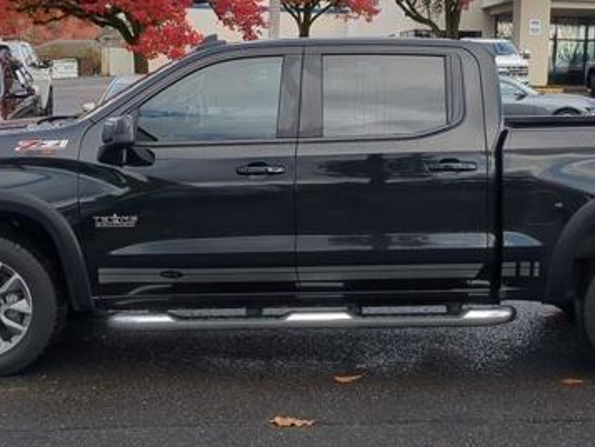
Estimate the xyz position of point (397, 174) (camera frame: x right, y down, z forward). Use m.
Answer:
(0.55, -0.27, 5.53)

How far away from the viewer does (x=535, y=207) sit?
5.53 meters

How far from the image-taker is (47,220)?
5.57m

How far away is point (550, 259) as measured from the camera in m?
5.55

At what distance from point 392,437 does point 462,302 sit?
1.09 meters

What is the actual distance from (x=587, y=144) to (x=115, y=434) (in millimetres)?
2919

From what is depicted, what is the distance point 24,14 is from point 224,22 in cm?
419

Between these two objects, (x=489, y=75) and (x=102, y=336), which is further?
(x=102, y=336)

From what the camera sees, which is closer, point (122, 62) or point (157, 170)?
point (157, 170)

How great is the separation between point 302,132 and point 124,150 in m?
0.98

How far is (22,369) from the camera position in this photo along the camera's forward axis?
585 centimetres

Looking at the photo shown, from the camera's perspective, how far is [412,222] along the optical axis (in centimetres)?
554

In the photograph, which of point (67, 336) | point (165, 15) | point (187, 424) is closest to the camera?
point (187, 424)

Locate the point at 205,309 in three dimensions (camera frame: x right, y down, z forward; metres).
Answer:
(-0.52, 0.49, 5.82)

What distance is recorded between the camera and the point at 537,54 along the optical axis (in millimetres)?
36760

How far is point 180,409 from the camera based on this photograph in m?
5.37

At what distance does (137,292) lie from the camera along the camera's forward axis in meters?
5.68

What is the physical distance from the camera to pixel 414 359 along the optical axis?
6.24 m

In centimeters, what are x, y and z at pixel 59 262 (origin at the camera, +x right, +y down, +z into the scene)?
(-135, 22, 585)

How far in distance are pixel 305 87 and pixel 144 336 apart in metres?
2.18

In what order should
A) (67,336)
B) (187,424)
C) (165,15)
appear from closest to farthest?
(187,424)
(67,336)
(165,15)

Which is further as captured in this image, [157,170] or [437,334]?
[437,334]

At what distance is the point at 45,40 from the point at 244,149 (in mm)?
62887
